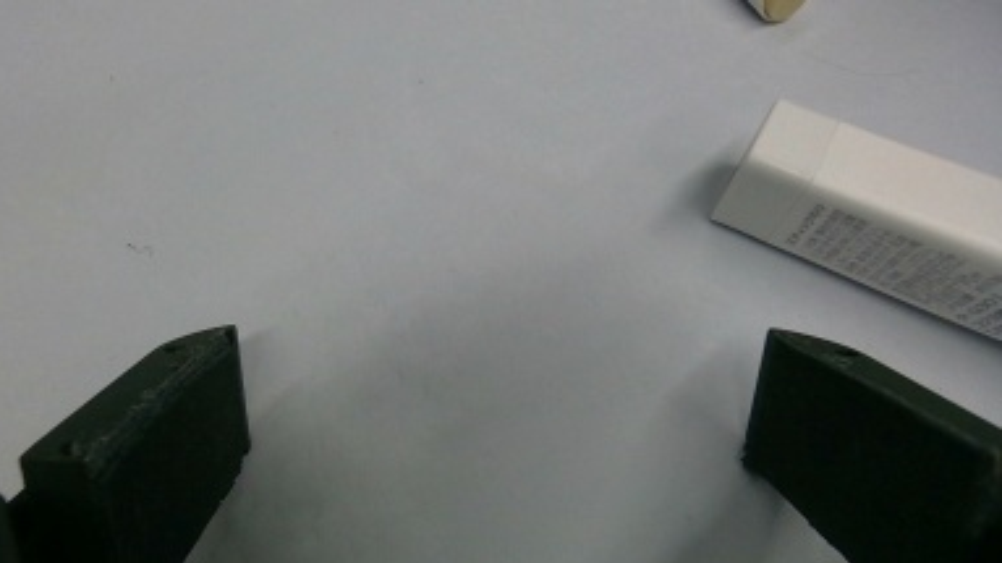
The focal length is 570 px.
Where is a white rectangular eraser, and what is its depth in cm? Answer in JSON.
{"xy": [869, 218], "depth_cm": 10.0}
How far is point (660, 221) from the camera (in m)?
0.121
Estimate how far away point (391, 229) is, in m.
0.121
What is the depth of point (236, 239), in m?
0.120
